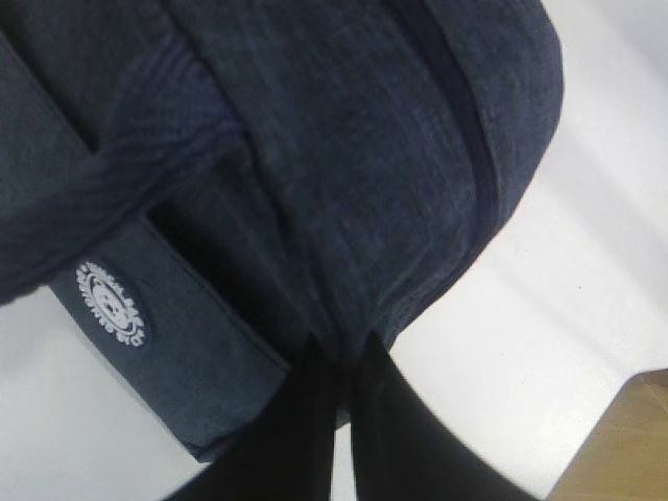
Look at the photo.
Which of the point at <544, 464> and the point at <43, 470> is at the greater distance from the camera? Farther: the point at <544, 464>
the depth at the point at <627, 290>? 35.1 centimetres or so.
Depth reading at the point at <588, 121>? It's roughly 40.7 centimetres from the lens.
